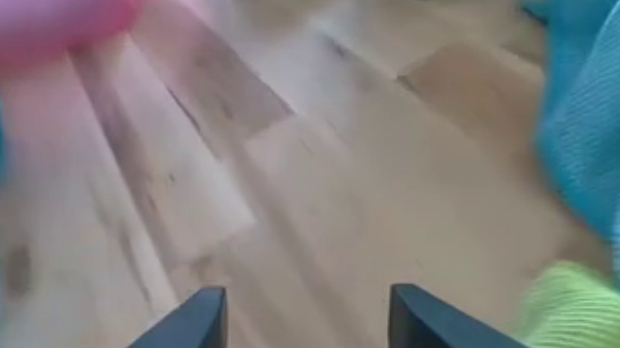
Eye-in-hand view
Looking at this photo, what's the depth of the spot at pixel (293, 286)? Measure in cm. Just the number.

22.4

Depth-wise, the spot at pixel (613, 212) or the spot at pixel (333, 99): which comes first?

spot at pixel (613, 212)

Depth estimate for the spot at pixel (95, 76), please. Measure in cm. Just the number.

39.6

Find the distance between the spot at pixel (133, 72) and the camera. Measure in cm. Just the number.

38.2

